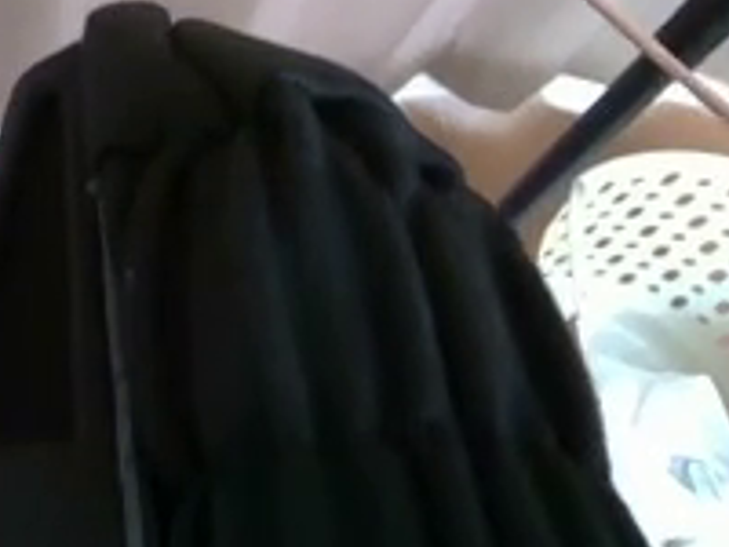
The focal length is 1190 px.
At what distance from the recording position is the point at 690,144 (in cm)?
170.0

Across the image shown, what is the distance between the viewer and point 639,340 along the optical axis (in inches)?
58.50

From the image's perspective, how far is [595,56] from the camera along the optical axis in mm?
1495

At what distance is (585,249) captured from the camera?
1.39m
